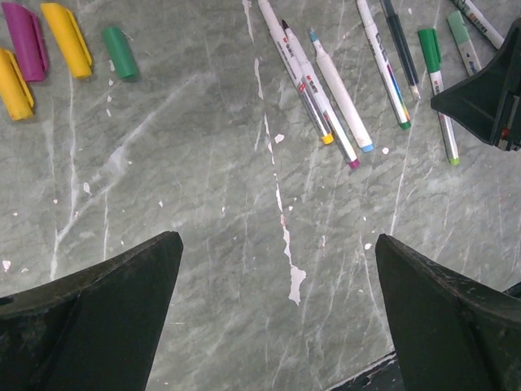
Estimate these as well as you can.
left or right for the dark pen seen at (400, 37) right
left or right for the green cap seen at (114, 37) left
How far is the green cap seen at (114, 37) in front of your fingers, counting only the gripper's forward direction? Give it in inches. 5.4
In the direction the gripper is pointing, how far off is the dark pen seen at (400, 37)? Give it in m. 0.234
